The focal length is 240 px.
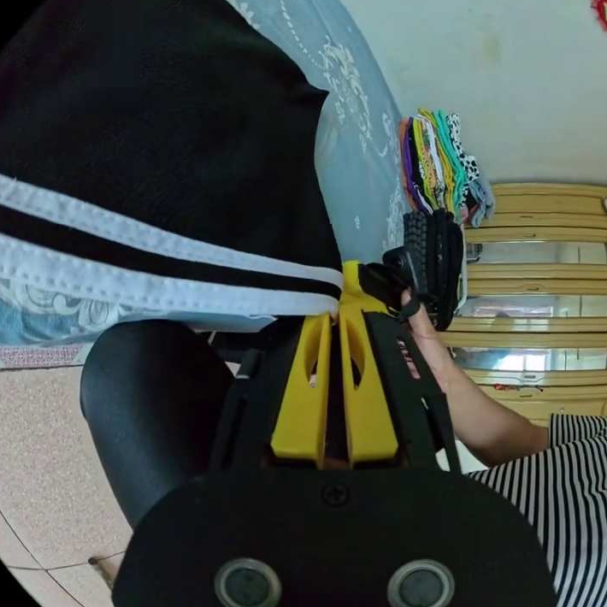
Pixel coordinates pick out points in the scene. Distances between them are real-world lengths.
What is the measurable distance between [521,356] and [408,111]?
170.5 centimetres

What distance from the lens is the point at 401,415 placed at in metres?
0.065

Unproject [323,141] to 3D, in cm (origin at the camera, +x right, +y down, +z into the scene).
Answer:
(2.5, -26.7, 34.5)

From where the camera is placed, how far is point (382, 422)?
0.212ft

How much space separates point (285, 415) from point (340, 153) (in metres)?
0.453

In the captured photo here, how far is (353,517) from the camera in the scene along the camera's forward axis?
39mm

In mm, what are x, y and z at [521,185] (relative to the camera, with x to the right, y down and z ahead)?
(1569, -912, 1166)

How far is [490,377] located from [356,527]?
6.146 feet

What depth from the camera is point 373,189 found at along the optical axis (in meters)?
0.525

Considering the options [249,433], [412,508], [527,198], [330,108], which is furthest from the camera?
[527,198]

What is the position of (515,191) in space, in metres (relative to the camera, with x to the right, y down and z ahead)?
(1.510, -0.857, 1.200)

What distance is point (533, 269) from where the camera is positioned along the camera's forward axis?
1.153 m

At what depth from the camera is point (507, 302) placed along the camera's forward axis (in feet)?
4.161

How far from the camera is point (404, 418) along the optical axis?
6.4 cm

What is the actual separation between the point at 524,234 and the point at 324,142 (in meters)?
1.715

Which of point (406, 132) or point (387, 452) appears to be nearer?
point (387, 452)

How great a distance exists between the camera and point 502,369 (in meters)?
1.271

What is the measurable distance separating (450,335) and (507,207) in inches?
41.38

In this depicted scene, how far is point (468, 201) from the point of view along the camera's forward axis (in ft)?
3.615

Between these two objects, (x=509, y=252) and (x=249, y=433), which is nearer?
(x=249, y=433)

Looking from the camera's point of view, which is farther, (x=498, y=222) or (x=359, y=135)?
(x=498, y=222)

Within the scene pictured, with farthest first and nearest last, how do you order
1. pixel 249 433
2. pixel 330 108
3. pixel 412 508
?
pixel 330 108 > pixel 249 433 > pixel 412 508

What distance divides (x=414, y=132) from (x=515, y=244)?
1183 millimetres
